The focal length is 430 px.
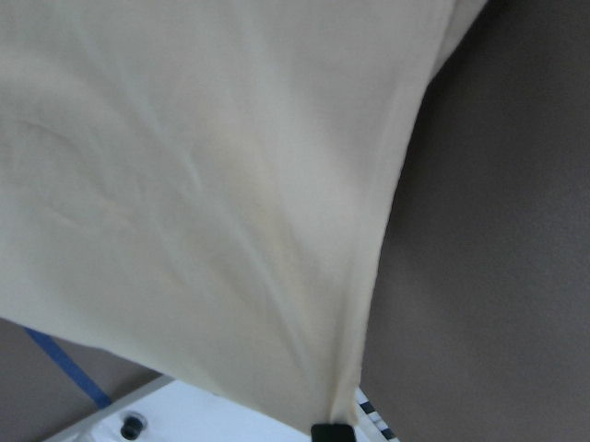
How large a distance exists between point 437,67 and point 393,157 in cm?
3.6

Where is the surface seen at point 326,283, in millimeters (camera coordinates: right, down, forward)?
(12, 26, 173)

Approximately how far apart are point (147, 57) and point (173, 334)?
12.0cm

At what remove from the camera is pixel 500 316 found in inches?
7.33

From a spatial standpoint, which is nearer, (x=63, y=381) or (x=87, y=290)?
(x=87, y=290)

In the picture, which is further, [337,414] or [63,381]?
[63,381]

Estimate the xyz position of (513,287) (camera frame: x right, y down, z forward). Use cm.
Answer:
(9.2, 2.9, 18.1)

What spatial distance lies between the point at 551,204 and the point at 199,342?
0.158 meters

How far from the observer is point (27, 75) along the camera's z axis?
0.589 ft

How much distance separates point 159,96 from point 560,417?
0.747 feet

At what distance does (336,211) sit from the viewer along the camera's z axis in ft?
0.559

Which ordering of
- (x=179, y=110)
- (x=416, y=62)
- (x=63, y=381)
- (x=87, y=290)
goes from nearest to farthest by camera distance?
1. (x=416, y=62)
2. (x=179, y=110)
3. (x=87, y=290)
4. (x=63, y=381)

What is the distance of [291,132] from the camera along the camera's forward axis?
168 mm

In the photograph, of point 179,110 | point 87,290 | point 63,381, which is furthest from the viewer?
point 63,381

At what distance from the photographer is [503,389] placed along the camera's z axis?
0.648 feet

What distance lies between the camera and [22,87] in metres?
0.181

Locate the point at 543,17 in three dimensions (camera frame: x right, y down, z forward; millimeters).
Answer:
(85, -70, 145)

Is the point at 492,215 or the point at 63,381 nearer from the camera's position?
the point at 492,215

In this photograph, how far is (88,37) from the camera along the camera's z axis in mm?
170

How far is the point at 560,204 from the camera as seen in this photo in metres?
0.167

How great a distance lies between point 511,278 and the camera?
0.180m

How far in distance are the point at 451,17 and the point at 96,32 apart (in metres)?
0.135

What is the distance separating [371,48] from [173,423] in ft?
0.699
